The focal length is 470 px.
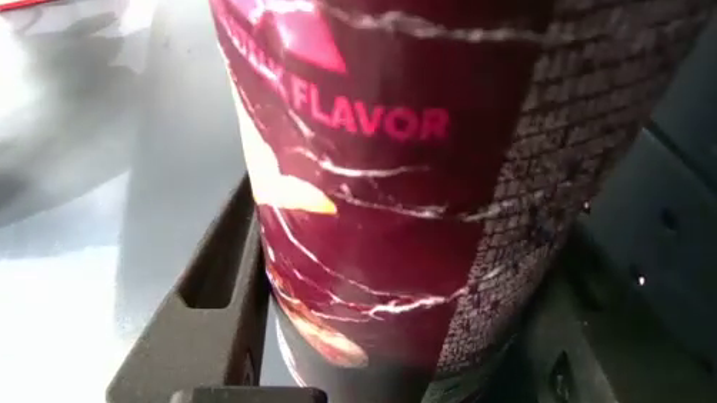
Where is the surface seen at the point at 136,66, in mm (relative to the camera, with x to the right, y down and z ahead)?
(-124, -75, 255)

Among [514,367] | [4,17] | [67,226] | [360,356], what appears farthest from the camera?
[4,17]

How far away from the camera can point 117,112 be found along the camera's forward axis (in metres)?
0.23

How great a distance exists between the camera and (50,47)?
0.28 meters

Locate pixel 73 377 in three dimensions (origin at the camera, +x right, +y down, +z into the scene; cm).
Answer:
(-9.4, 5.8, 15.4)

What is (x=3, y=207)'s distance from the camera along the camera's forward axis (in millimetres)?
202

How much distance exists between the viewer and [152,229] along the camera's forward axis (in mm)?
187

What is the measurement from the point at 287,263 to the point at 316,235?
0.043ft

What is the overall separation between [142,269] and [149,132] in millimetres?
76

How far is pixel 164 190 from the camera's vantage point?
7.78 inches

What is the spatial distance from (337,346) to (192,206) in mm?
126

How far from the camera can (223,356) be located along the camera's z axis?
0.245 ft

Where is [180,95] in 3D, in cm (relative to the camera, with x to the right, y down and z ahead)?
(-9.1, -5.4, 23.4)

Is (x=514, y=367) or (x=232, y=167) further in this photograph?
(x=232, y=167)

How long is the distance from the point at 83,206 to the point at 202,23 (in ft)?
0.44

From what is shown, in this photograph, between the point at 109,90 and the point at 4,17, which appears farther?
the point at 4,17

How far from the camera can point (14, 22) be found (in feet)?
0.99

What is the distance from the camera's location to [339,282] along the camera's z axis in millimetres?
71

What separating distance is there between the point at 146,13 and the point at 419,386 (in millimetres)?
289

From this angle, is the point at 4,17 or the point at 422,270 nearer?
the point at 422,270

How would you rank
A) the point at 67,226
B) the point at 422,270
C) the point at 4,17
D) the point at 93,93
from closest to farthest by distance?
the point at 422,270 → the point at 67,226 → the point at 93,93 → the point at 4,17

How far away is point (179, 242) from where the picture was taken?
0.18m
